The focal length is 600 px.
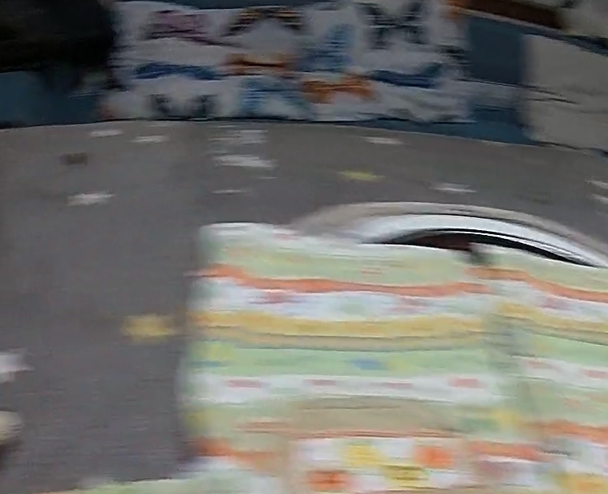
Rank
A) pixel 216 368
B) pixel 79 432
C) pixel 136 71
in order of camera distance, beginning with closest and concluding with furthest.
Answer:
pixel 79 432
pixel 216 368
pixel 136 71

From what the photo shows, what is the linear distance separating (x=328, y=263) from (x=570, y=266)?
16.5 cm

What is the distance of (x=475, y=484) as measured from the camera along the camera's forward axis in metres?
0.193

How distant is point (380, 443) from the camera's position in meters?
0.209

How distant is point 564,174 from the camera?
53.8cm

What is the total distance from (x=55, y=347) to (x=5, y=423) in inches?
2.14

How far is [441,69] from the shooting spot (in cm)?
184.1

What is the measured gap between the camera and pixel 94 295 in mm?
285

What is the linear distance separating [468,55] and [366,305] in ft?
6.071

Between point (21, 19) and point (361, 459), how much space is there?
1.414 m

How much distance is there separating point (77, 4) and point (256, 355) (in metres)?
1.564

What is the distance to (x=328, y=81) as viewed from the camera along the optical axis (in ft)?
5.827

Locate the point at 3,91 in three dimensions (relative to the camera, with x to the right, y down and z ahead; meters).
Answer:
(-0.667, -0.374, 1.186)

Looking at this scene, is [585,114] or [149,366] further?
[585,114]

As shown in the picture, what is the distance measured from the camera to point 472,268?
0.346 m

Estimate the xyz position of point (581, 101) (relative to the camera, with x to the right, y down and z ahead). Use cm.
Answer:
(96.5, -56.1, 193.4)

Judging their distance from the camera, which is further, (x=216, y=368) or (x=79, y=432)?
(x=216, y=368)

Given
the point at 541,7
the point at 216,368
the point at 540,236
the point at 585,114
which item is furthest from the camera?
the point at 541,7

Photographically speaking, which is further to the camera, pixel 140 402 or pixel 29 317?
pixel 29 317

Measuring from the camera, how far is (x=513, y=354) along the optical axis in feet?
0.899

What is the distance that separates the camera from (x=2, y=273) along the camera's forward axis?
11.70 inches

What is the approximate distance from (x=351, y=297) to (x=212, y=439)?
0.410 ft

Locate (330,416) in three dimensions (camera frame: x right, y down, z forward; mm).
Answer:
(10, 64, 219)
